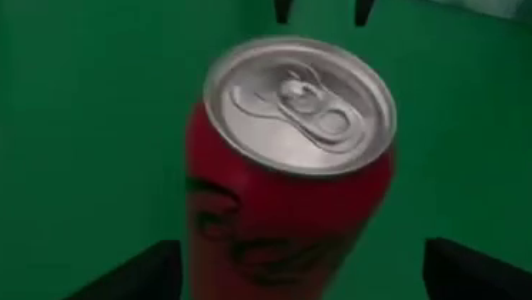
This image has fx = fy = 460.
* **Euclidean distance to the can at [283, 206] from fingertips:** 18 mm
